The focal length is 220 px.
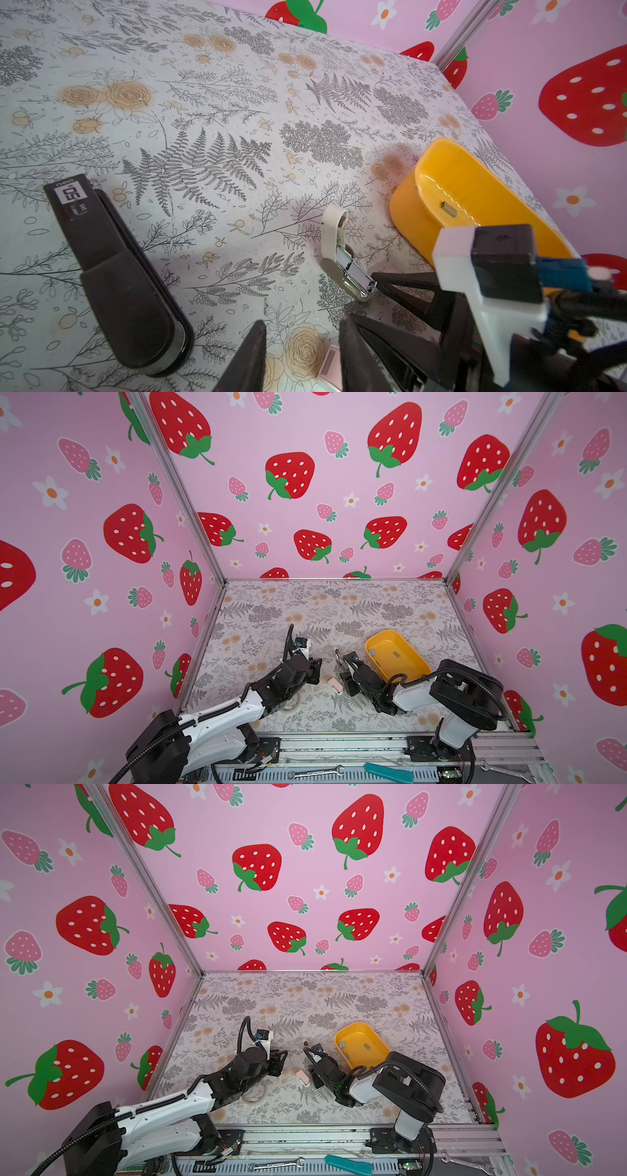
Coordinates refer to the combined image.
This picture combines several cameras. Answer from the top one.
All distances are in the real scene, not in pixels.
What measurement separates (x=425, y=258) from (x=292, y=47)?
410mm

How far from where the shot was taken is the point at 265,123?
0.303 metres

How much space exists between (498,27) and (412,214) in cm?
66.5

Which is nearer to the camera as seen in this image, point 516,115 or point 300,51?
point 300,51

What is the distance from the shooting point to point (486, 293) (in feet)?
0.397

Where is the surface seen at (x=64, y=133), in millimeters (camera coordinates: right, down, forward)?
(-228, -64, 207)

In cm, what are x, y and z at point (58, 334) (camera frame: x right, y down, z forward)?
(-16.8, 8.2, 14.9)

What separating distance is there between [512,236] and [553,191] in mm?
605

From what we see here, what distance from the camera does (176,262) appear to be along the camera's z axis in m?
0.191

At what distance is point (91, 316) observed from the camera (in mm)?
158

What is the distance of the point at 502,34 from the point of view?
1.860ft

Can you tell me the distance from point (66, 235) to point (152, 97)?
18.4cm

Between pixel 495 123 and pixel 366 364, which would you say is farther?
pixel 495 123

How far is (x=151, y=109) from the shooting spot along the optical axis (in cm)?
25.0

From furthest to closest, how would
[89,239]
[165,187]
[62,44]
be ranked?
[62,44] > [165,187] > [89,239]

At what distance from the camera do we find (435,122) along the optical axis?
482mm

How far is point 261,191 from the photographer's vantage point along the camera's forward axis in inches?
9.92

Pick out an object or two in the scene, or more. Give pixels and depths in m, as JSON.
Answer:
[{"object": "yellow tray", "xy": [406, 200], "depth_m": 0.263}]
